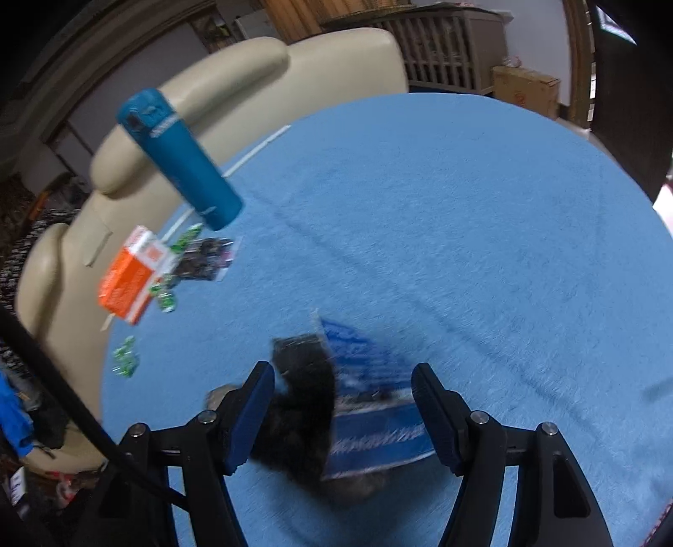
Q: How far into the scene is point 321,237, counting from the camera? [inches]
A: Depth: 9.4 inches.
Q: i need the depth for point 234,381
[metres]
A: About 0.192 metres.
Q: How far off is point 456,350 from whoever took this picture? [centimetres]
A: It's about 15.1 centimetres away.
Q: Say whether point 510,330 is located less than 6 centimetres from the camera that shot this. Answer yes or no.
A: No
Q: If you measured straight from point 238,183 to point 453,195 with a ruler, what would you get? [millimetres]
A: Roughly 334 millimetres in a straight line.
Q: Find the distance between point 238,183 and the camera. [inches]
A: 14.8 inches, roughly.
